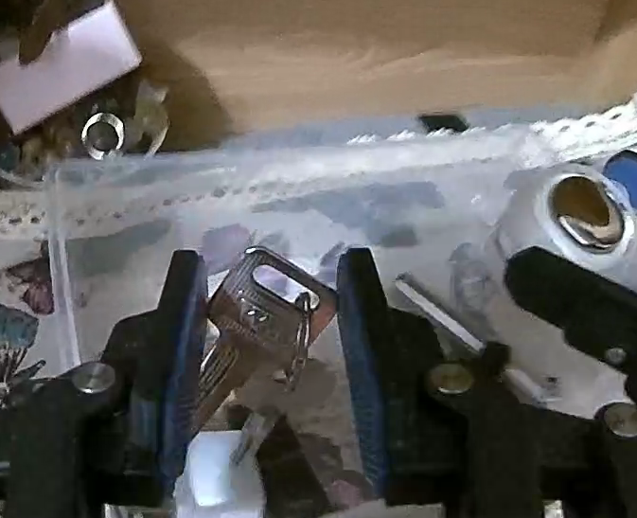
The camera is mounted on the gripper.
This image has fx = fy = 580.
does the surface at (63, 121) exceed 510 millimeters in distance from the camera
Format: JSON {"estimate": false}
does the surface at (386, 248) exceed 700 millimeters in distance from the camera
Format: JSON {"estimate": false}
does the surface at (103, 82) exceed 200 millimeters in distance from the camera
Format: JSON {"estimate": true}
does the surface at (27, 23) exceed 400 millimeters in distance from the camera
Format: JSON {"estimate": false}
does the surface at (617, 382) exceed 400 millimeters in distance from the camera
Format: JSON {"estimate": false}
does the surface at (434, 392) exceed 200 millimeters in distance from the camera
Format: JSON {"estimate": false}
